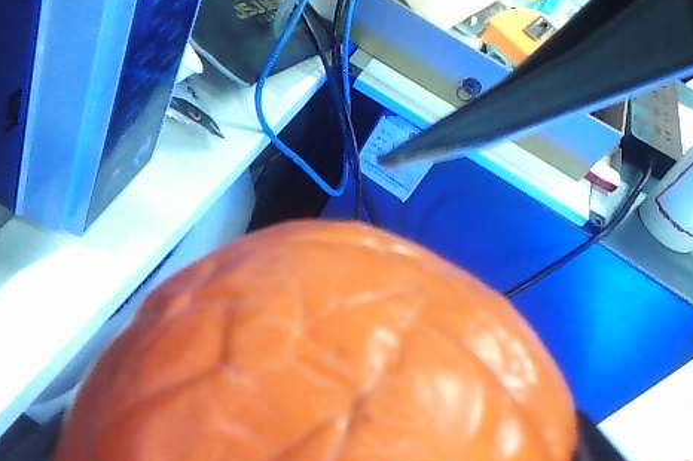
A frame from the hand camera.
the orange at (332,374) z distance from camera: 8 centimeters.
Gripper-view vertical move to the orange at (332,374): Up.
